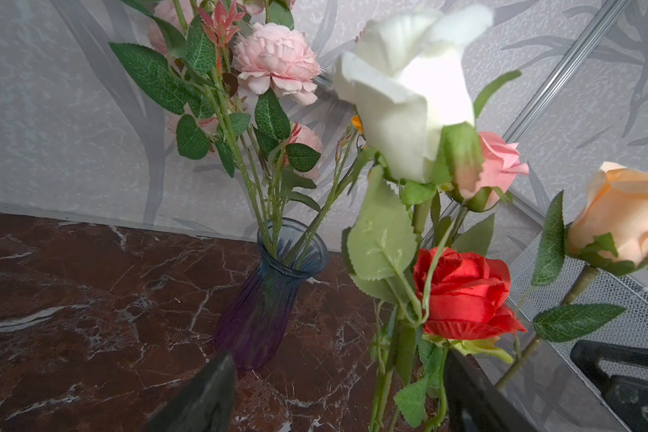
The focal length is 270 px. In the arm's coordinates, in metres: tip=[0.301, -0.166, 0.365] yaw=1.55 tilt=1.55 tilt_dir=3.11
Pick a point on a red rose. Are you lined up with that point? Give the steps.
Red rose: at (469, 315)
Where the gripper would land if lowered straight down: below the picture
Error right in the picture ≈ 0.090 m
Error up in the picture ≈ 0.057 m
Picture right, in the arm's axes = (cos(yaw), sin(yaw)) = (cos(1.55), sin(1.55)) = (0.021, 1.000)
Picture up, in the arm's axes = (-sin(yaw), cos(yaw)) = (-1.000, 0.021)
Move = error right * picture right + error up * picture up = 0.090 * (0.021, 1.000) + 0.057 * (-1.000, 0.021) = (-0.055, 0.091) m
New position = tip + move = (0.301, -0.166) + (-0.055, 0.091) = (0.246, -0.075) m
Distance to move = sqrt((-0.055)^2 + 0.091^2) = 0.106 m
Lined up (within 0.02 m)? 0.106 >= 0.02, so no
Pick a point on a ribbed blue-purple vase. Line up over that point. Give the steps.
Ribbed blue-purple vase: at (253, 321)
Where the gripper would land if lowered straight down: below the picture
Error right in the picture ≈ -0.001 m
Error up in the picture ≈ 0.208 m
Picture right, in the arm's axes = (cos(yaw), sin(yaw)) = (cos(1.55), sin(1.55)) = (0.021, 1.000)
Picture up, in the arm's axes = (-sin(yaw), cos(yaw)) = (-1.000, 0.021)
Move = error right * picture right + error up * picture up = -0.001 * (0.021, 1.000) + 0.208 * (-1.000, 0.021) = (-0.208, 0.003) m
New position = tip + move = (0.301, -0.166) + (-0.208, 0.003) = (0.093, -0.163) m
Distance to move = sqrt((-0.208)^2 + 0.003^2) = 0.208 m
Lined up already (within 0.02 m)? 0.208 >= 0.02, so no
